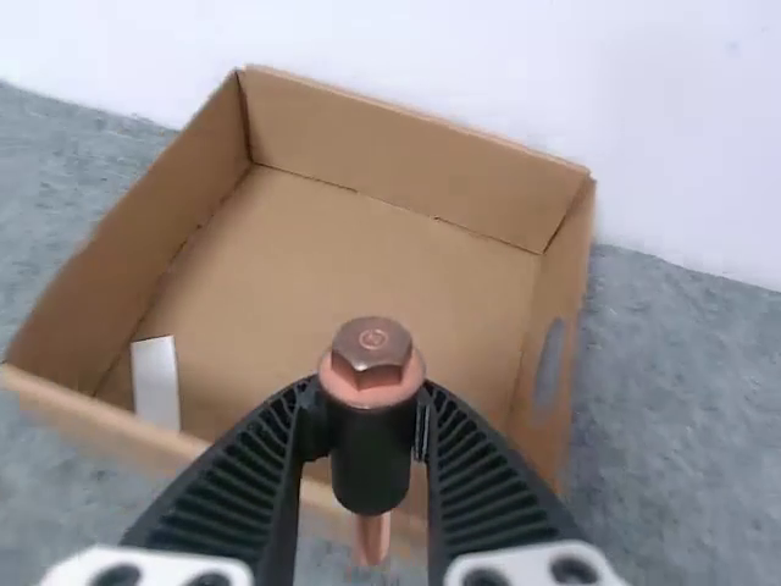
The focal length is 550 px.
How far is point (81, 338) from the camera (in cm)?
22.0
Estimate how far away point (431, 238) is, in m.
0.317
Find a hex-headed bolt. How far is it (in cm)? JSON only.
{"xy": [372, 347], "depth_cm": 11.3}
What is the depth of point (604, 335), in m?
0.303
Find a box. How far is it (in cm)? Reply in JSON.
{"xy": [310, 206], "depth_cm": 31.5}
